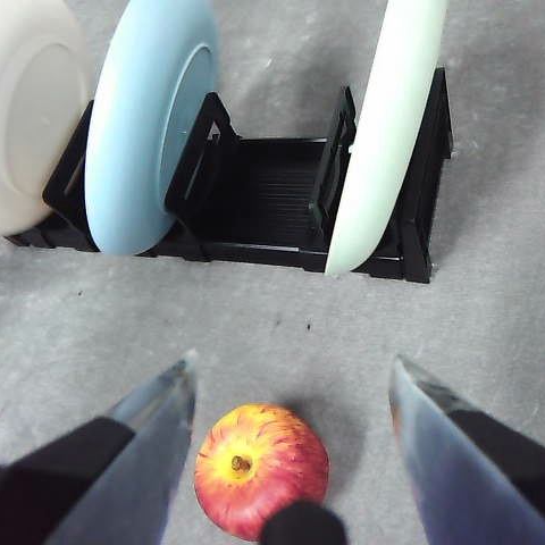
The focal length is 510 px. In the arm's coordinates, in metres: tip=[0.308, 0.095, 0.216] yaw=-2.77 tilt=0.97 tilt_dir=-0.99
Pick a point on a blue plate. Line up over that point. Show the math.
Blue plate: at (158, 76)
Where the gripper would land: (392, 497)
Gap right in the picture ≈ -0.091 m
Gap up in the picture ≈ 0.196 m
Picture right, in the arm's axes = (cos(yaw), sin(yaw)) = (cos(-2.77), sin(-2.77)) = (-0.932, -0.363)
Picture up, in the arm's axes = (-sin(yaw), cos(yaw)) = (0.363, -0.932)
Move = gap right * picture right + gap up * picture up = -0.091 * (-0.932, -0.363) + 0.196 * (0.363, -0.932) = (0.156, -0.150) m
Goal = tip + move = (0.308, 0.095) + (0.156, -0.150) = (0.464, -0.055) m
Length of the move = sqrt(0.156^2 + (-0.150)^2) = 0.216 m
Already lined up (within 0.02 m)? 0.216 >= 0.02, so no
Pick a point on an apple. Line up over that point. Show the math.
Apple: at (261, 460)
Where the gripper would land: (392, 497)
Gap right in the picture ≈ -0.059 m
Gap up in the picture ≈ 0.011 m
Picture right, in the arm's axes = (cos(yaw), sin(yaw)) = (cos(-2.77), sin(-2.77)) = (-0.932, -0.363)
Picture up, in the arm's axes = (-sin(yaw), cos(yaw)) = (0.363, -0.932)
Move = gap right * picture right + gap up * picture up = -0.059 * (-0.932, -0.363) + 0.011 * (0.363, -0.932) = (0.059, 0.011) m
Goal = tip + move = (0.308, 0.095) + (0.059, 0.011) = (0.367, 0.106) m
Length of the move = sqrt(0.059^2 + 0.011^2) = 0.060 m
Already lined up (within 0.02 m)? 0.060 >= 0.02, so no
